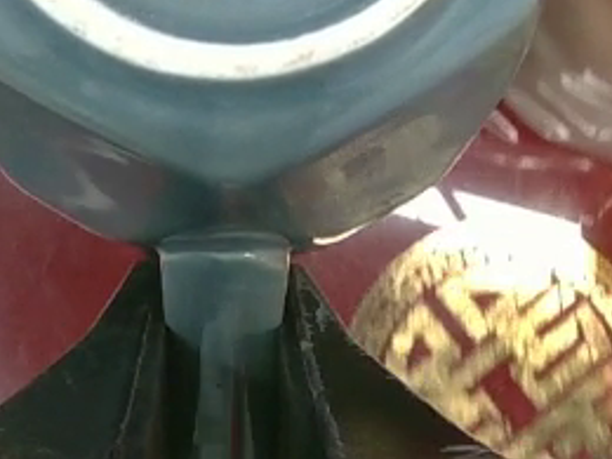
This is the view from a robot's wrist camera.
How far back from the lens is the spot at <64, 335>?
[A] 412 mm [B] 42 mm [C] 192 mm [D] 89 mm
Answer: C
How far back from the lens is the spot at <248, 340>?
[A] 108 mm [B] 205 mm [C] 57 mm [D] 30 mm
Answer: A
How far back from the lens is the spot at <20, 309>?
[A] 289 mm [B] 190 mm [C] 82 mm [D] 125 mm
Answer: B
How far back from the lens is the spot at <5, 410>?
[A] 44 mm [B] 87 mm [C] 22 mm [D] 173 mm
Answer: B
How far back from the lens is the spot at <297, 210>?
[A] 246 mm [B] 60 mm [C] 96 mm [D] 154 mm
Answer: C
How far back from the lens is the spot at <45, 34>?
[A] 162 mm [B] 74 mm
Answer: B
